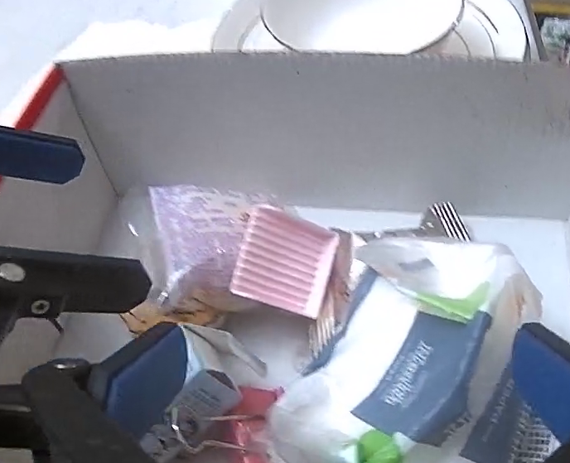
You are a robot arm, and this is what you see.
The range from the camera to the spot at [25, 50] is 52.2 cm.
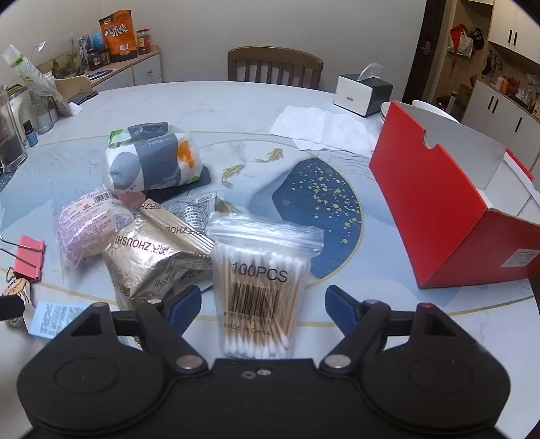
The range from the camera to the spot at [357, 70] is 100.8 cm.
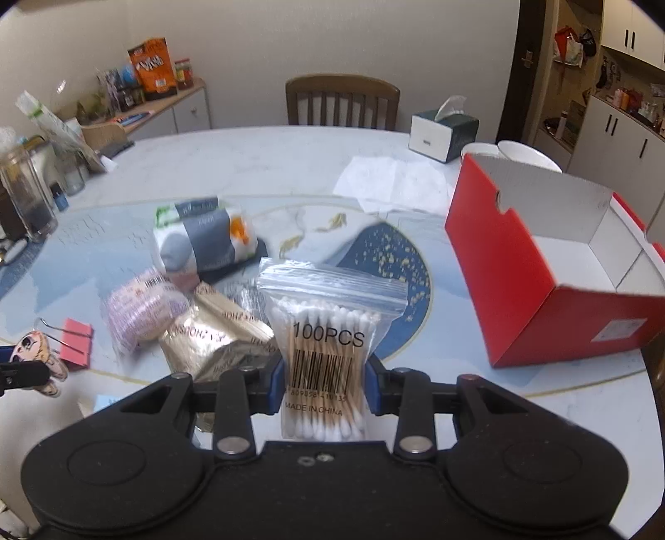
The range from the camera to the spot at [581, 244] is 36.5 cm.
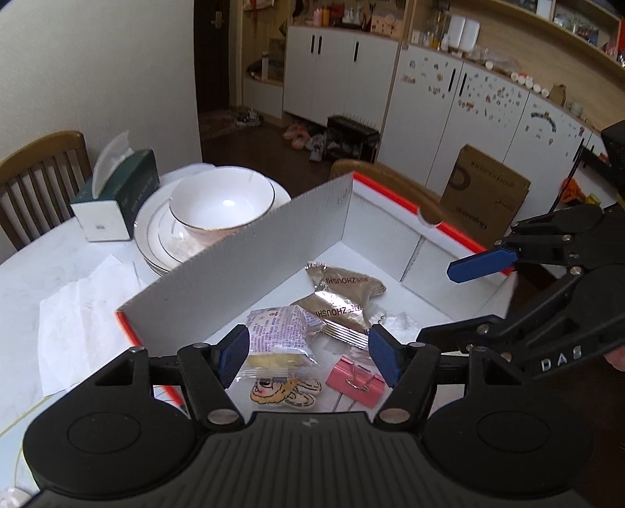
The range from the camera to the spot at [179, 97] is 95.0 cm.
